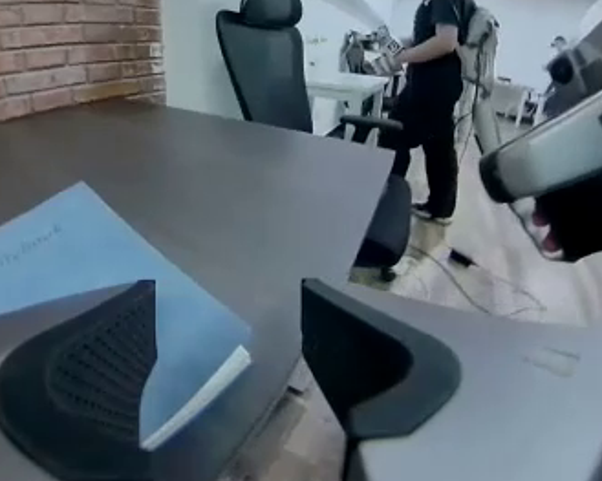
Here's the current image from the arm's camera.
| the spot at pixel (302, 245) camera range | 243 millimetres. |
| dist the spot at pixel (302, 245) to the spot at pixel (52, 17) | 814 millimetres. |
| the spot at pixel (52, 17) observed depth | 346 millimetres. |
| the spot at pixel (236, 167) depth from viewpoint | 346 millimetres. |
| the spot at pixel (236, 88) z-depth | 646 millimetres. |
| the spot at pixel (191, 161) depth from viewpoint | 342 millimetres. |
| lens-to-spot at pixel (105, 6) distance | 452 millimetres. |
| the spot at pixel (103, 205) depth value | 183 millimetres. |
